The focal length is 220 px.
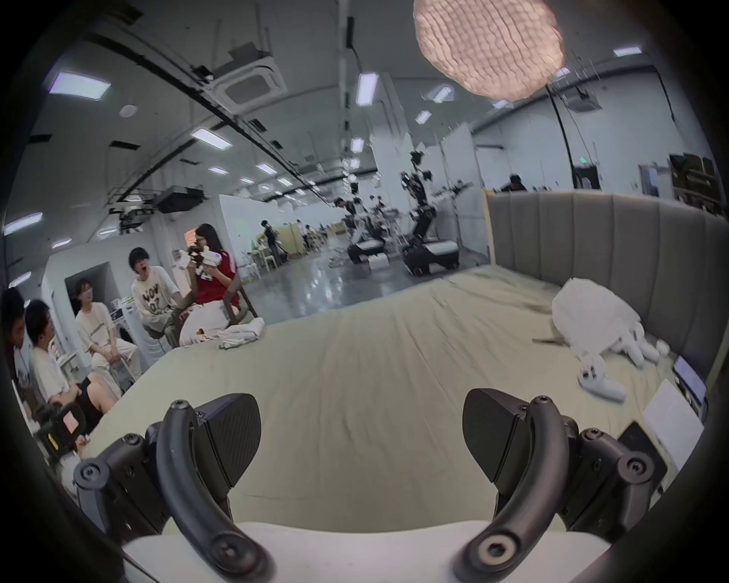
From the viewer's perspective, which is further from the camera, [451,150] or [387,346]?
[451,150]

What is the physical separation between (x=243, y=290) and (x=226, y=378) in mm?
1168

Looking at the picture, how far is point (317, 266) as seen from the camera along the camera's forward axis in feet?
16.532

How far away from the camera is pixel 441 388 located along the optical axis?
412mm

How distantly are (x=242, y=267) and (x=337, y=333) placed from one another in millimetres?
6284

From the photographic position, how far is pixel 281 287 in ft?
13.423

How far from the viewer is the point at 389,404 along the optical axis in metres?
0.407

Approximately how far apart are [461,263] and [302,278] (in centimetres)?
304.6

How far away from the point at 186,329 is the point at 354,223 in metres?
3.538

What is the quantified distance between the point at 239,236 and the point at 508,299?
7.099 metres

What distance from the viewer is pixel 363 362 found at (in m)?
0.566

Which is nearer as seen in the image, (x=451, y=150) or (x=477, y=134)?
(x=451, y=150)

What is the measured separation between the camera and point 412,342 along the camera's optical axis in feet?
1.940

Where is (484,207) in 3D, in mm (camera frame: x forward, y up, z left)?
(932, 429, -605)

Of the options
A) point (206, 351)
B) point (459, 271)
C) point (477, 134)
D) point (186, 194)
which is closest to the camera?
point (206, 351)

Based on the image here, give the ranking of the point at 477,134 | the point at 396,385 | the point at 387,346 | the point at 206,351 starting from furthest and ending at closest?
the point at 477,134 > the point at 206,351 > the point at 387,346 > the point at 396,385

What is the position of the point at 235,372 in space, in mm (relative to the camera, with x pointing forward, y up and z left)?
(621, -276, 441)

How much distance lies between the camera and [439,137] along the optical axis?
19.729 ft

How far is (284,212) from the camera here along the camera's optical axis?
279.27 inches

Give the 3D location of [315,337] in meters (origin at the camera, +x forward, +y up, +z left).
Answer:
(0.761, -0.164, 0.180)

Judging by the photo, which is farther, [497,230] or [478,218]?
[478,218]

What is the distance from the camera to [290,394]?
49.1 cm

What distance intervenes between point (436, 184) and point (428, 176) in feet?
5.063
